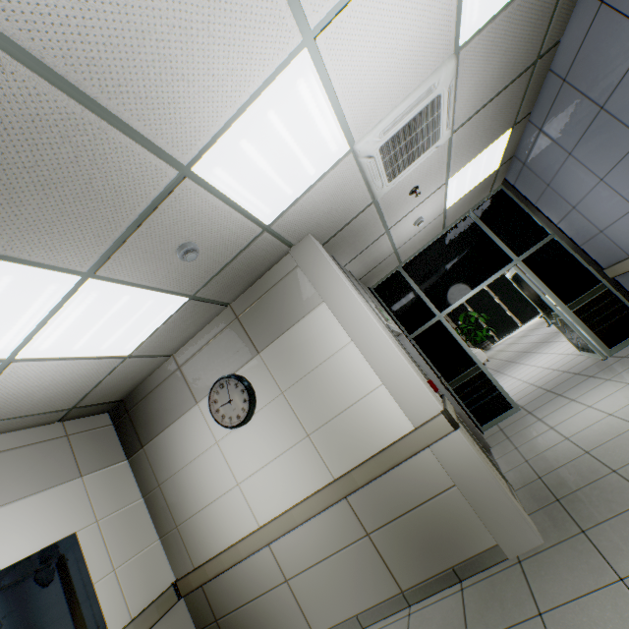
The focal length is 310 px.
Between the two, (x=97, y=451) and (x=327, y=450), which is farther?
(x=97, y=451)

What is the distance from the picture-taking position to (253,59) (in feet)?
5.32

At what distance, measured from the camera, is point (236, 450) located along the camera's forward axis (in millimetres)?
3424

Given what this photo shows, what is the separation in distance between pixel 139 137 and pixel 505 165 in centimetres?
546

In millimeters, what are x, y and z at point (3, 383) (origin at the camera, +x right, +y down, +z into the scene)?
(-2525, 562, 2553)

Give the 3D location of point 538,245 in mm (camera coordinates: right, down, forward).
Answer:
(3863, -1197, 5434)

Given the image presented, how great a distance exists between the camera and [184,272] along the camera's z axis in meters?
2.70

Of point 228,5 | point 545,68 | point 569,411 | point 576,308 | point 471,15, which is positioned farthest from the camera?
point 576,308

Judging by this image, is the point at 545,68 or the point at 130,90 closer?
the point at 130,90

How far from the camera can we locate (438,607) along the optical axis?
245cm

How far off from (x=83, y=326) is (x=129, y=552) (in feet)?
8.44

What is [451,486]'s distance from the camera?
8.73 feet

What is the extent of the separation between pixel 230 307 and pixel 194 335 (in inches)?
23.1

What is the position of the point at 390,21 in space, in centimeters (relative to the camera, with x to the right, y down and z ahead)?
(46, -175, 188)

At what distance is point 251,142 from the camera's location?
2021 mm

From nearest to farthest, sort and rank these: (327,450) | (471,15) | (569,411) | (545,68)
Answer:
(471,15) → (327,450) → (545,68) → (569,411)

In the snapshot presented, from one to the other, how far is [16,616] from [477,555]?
3.78m

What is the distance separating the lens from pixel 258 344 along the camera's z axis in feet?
11.3

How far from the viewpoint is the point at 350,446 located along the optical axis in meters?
2.99

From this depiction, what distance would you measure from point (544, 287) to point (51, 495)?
7.26 meters

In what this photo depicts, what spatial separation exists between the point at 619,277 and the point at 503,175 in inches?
93.3

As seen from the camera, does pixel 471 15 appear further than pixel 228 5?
Yes

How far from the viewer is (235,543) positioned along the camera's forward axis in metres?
3.26
